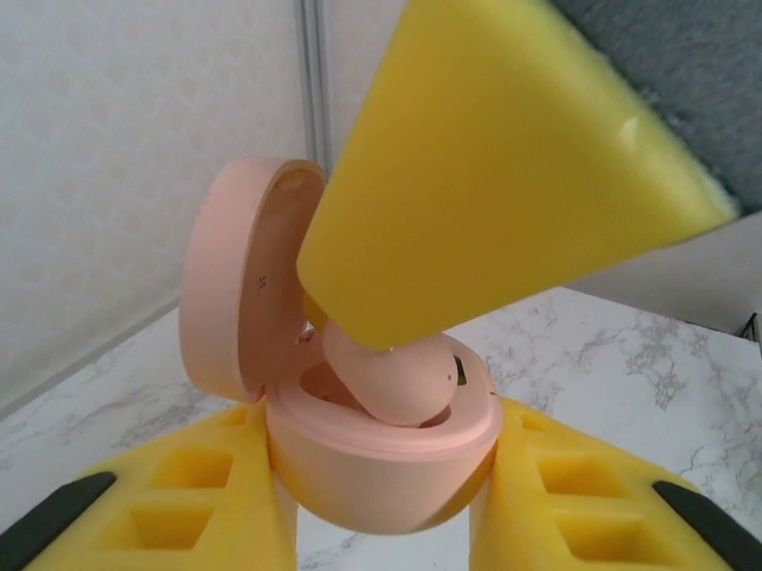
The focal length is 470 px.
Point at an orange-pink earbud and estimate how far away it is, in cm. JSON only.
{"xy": [399, 381], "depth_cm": 6.2}
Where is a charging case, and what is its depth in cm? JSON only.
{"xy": [387, 465], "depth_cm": 6.0}
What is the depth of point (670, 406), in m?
0.503
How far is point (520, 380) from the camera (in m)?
0.537
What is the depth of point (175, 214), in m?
0.645
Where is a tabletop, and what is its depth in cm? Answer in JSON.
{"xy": [631, 358], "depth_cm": 56.5}
